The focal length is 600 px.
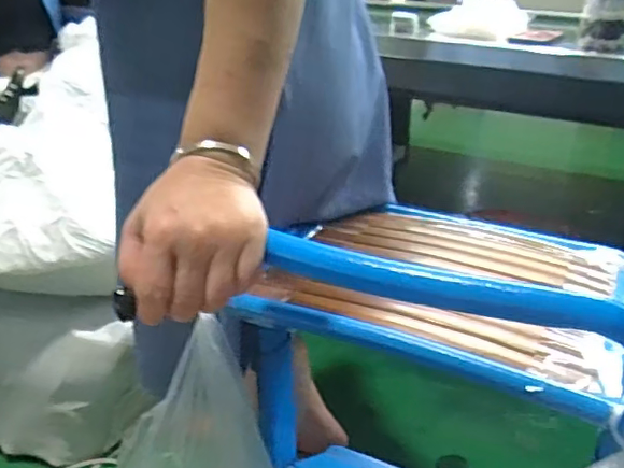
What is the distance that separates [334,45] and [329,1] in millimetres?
40

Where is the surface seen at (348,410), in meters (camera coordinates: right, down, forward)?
(0.076, 0.369, 1.242)

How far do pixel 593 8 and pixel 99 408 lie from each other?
113.0 centimetres

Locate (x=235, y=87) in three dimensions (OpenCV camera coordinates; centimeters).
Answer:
(-5.1, -9.7, 40.9)

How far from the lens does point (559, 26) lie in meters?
1.25

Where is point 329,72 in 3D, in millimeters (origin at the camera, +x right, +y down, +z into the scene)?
(18, -155, 584)

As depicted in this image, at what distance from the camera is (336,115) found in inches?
23.85

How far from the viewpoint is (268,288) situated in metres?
0.54

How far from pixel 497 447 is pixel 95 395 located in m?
0.72

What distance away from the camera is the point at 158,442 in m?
0.52

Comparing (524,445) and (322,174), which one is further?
(524,445)

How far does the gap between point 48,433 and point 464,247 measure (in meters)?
0.83

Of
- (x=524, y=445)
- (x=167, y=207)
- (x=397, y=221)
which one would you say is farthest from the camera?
(x=524, y=445)

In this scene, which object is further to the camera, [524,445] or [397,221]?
[524,445]

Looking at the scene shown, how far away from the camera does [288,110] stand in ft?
1.87

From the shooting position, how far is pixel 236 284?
36.9 cm

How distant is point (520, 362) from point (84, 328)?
81.9 cm

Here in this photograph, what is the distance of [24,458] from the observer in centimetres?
111.0

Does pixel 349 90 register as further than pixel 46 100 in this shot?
No

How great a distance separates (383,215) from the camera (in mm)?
701

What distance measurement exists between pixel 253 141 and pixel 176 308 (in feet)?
0.43

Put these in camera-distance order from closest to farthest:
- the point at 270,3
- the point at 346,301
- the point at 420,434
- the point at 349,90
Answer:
the point at 270,3 → the point at 346,301 → the point at 349,90 → the point at 420,434

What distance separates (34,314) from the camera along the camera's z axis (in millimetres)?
1057
